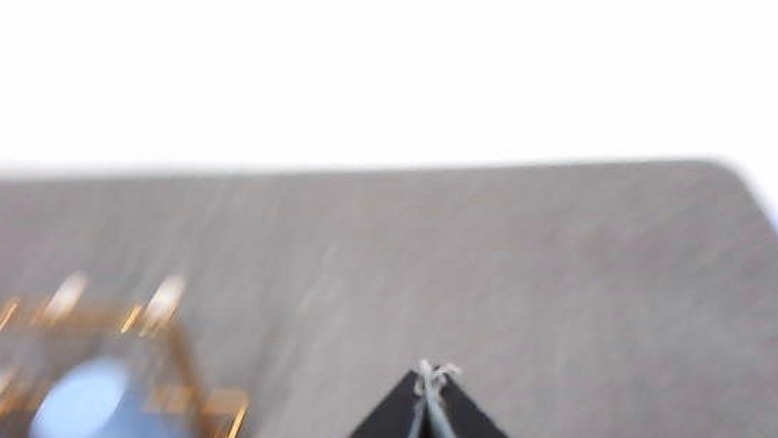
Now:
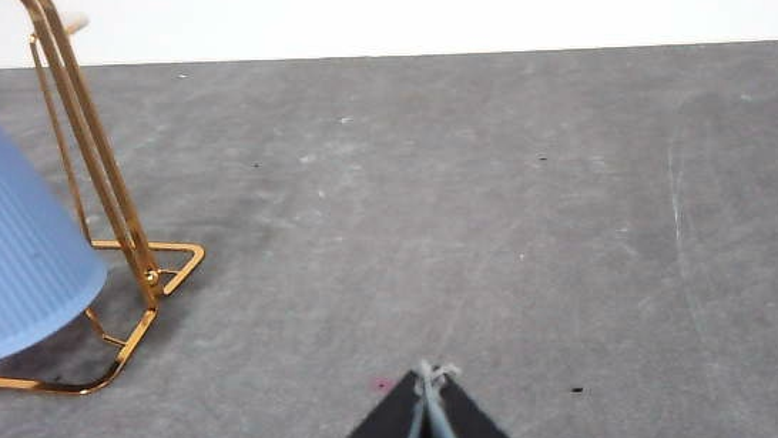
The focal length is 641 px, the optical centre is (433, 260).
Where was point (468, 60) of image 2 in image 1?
[420, 179]
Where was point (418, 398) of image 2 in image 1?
on the gripper
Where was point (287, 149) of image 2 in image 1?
[286, 295]
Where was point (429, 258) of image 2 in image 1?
hidden
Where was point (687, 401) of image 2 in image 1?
out of view
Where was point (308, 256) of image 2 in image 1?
[315, 415]
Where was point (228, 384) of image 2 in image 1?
out of view
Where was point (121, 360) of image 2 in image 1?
out of view
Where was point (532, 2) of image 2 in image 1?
[471, 133]
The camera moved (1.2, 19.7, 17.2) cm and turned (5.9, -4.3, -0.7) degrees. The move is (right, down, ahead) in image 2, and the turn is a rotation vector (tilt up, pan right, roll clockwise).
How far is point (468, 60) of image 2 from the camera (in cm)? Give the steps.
Same point in image 1: (420, 179)
Lens distortion: small
With the camera's turn undone = (420, 179) rotated by (-5.9, 4.3, 0.7) degrees = (469, 246)
Disparity in y = 246 - 60 = 186 px
Pixels from centre = 246 - 260 = -14 px
Depth = (focal length · move down - pixels from centre · move ahead) / disparity = (641 · 19.7 - (-14) · 17.2) / 186 = (12627.7 - (-240.8)) / 186 = 12868.5 / 186 = 69.2 cm
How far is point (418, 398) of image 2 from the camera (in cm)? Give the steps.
Same point in image 1: it moves with the camera, so can't triangulate
Depth by eye ≈ 11.2 cm
